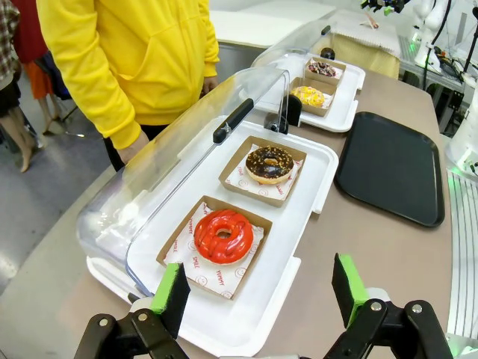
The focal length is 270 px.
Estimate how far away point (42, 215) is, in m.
1.557
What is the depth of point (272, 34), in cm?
118.9
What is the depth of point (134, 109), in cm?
59.0
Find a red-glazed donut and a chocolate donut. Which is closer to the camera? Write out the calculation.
Red-glazed donut: at (218, 250), depth ≈ 38.9 cm
Chocolate donut: at (269, 164), depth ≈ 52.2 cm
Depths: 38.9 < 52.2
Closer: red-glazed donut
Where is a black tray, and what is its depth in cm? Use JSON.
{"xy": [389, 167], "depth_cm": 56.5}
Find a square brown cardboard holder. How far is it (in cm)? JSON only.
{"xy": [297, 155], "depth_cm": 55.4}
